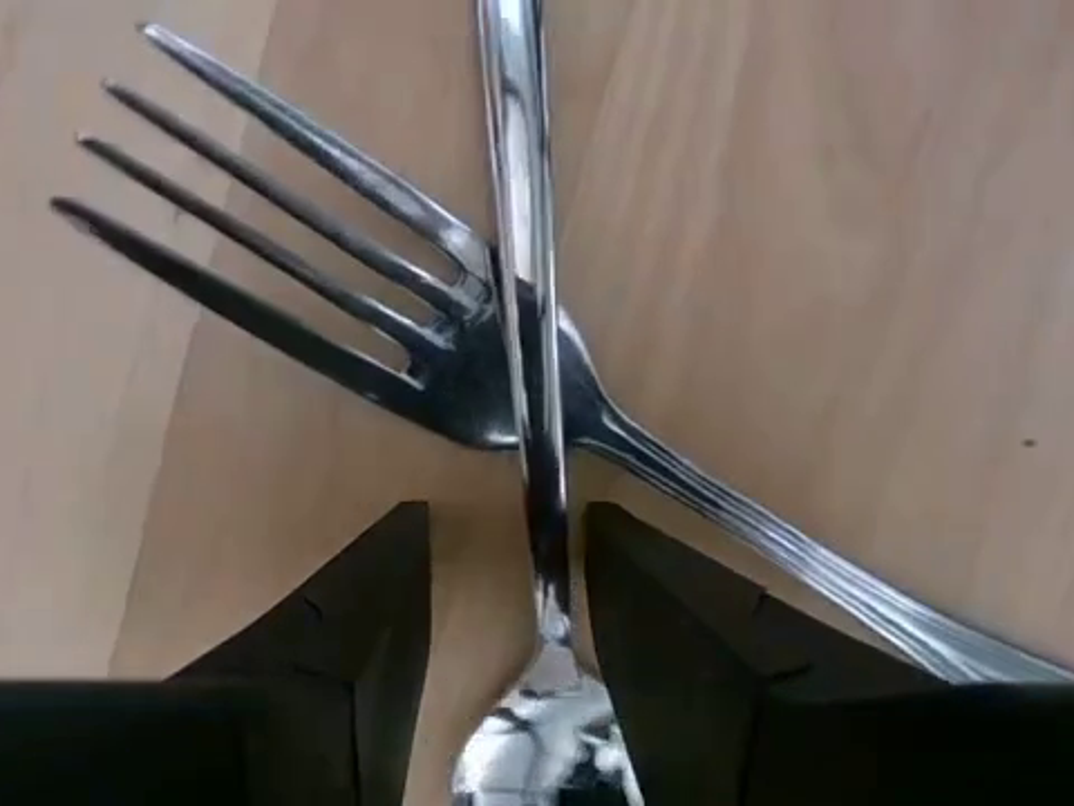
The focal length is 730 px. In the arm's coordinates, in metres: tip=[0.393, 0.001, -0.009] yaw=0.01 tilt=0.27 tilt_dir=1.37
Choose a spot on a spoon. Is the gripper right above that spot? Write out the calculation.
Spoon: pixel (520, 383)
Spot straight below the gripper: (520, 537)
Gap right in the picture ≈ -0.002 m
Gap up in the picture ≈ 0.024 m
Picture right, in the arm's axes = (cos(yaw), sin(yaw)) = (cos(0.01), sin(0.01)) = (1.000, 0.010)
Picture up, in the arm's axes = (-sin(yaw), cos(yaw)) = (-0.010, 1.000)
Move = gap right × picture right + gap up × picture up = -0.002 × (1.000, 0.010) + 0.024 × (-0.010, 1.000) = (-0.002, 0.024) m
Target = tip + move = (0.393, 0.001) + (-0.002, 0.024) = (0.391, 0.025) m
Length of the move = √((-0.002)² + 0.024²) = 0.024 m
Lined up (within 0.02 m)? 0.024 ≥ 0.02, so no
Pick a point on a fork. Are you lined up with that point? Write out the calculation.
Fork: pixel (466, 386)
Spot straight below the gripper: (520, 537)
Gap right in the picture ≈ -0.009 m
Gap up in the picture ≈ 0.023 m
Picture right, in the arm's axes = (cos(yaw), sin(yaw)) = (cos(0.01), sin(0.01)) = (1.000, 0.010)
Picture up, in the arm's axes = (-sin(yaw), cos(yaw)) = (-0.010, 1.000)
Move = gap right × picture right + gap up × picture up = -0.009 × (1.000, 0.010) + 0.023 × (-0.010, 1.000) = (-0.009, 0.023) m
Target = tip + move = (0.393, 0.001) + (-0.009, 0.023) = (0.384, 0.024) m
Length of the move = √((-0.009)² + 0.023²) = 0.025 m
Lined up (within 0.02 m)? 0.025 ≥ 0.02, so no
